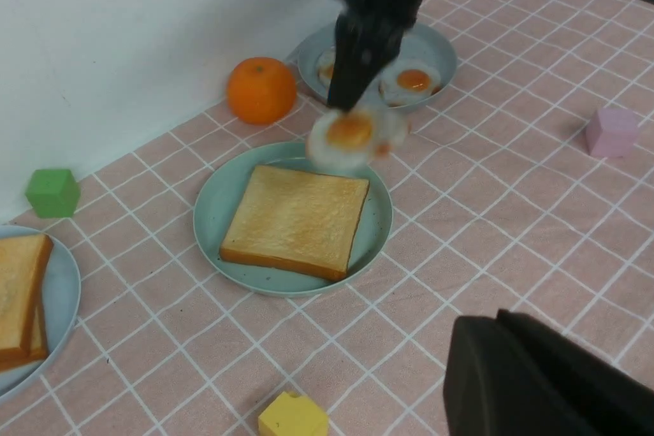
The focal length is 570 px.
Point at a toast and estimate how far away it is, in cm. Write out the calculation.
Location: (294, 224)
Edges: (237, 209), (355, 231)
Apparent size = √((355 − 237)² + (231 − 209)²) = 120 px
True size ≈ 11.5 cm
Distance from the camera = focal length × true size ÷ apparent size = 570 × 11.5 ÷ 120 = 54.6 cm
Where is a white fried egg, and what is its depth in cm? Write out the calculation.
Location: (410, 78)
Edges: (379, 82), (440, 82)
Apparent size = 440 − 379 = 61 px
True size ≈ 7.1 cm
Distance from the camera = focal length × true size ÷ apparent size = 570 × 7.1 ÷ 61 = 66.3 cm
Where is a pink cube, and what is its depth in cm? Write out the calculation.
Location: (611, 132)
Edges: (611, 109), (611, 157)
Apparent size = 157 − 109 = 48 px
True size ≈ 4.9 cm
Distance from the camera = focal length × true size ÷ apparent size = 570 × 4.9 ÷ 48 = 58.2 cm
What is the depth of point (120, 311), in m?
0.519
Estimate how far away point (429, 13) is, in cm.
81.6
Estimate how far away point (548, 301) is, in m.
0.497
